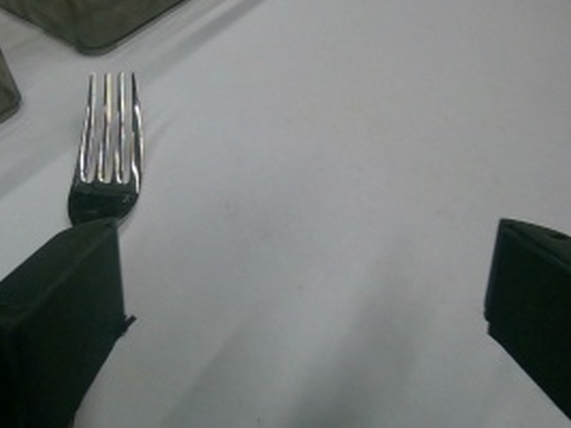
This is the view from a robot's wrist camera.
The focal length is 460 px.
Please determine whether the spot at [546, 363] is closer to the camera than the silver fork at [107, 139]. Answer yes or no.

Yes

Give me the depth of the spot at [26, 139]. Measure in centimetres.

17.4

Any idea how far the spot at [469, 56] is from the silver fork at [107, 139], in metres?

0.181

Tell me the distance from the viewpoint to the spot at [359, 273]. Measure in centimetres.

15.6

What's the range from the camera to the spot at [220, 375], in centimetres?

13.1

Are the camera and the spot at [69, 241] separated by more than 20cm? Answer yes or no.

No

